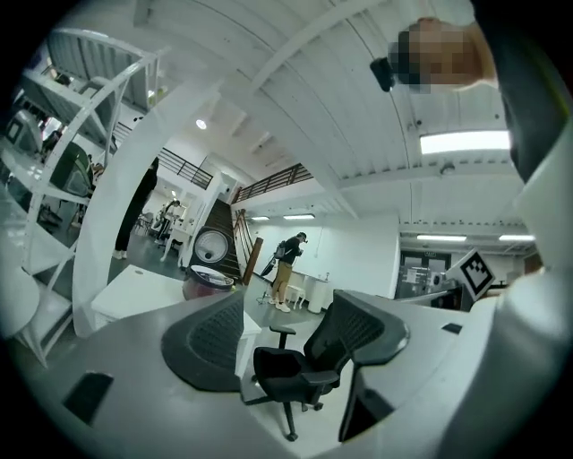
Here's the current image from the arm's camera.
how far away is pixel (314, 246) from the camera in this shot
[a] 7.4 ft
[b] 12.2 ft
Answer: [b] 12.2 ft
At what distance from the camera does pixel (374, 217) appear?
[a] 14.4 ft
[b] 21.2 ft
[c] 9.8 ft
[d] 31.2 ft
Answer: [c] 9.8 ft
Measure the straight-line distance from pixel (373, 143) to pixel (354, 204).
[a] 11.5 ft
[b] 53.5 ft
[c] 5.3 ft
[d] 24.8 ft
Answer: [c] 5.3 ft
